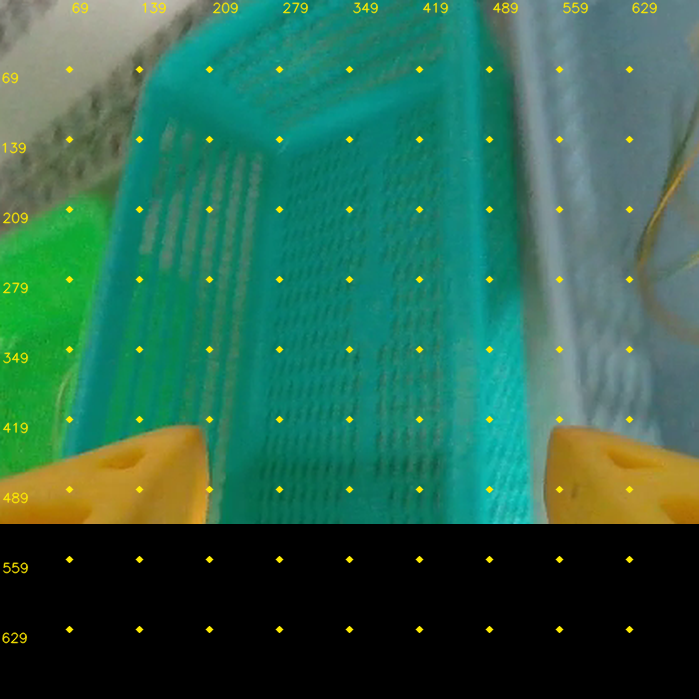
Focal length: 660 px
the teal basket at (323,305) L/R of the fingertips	Left
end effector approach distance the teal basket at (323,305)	11.0 in
